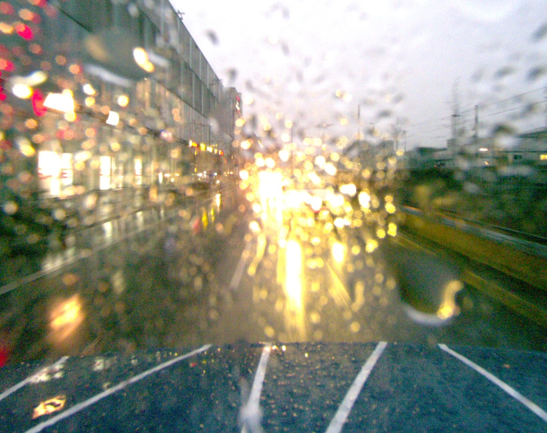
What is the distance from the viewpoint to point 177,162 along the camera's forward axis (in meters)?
34.1

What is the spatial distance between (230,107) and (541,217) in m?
64.6

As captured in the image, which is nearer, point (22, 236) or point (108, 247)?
point (108, 247)

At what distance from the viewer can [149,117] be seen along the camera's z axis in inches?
700

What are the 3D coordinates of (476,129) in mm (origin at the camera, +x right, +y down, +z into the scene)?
(26189, -11331, 42894)

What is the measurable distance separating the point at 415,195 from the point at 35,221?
33.4ft

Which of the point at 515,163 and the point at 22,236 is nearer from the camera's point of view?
the point at 22,236

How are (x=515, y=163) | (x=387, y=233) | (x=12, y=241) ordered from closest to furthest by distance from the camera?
(x=387, y=233), (x=12, y=241), (x=515, y=163)

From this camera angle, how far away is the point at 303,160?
10211 mm

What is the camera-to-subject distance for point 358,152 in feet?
141

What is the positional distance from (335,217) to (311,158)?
1.99 m

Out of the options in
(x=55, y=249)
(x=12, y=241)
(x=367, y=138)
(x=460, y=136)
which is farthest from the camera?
(x=367, y=138)

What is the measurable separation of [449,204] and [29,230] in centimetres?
989

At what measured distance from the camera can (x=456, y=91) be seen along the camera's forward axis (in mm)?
18046

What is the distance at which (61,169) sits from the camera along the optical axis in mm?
15906

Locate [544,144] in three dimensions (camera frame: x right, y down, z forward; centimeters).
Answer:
(5217, -1403, 6453)

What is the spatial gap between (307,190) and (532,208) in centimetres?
765

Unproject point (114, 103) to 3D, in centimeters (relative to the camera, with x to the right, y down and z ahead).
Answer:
(-1002, -713, 2042)

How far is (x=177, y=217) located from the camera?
12.6 metres

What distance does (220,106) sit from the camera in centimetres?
5749

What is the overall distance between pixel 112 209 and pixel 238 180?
3640 cm

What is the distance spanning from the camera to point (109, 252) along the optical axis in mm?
7600

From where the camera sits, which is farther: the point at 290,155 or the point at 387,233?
the point at 290,155
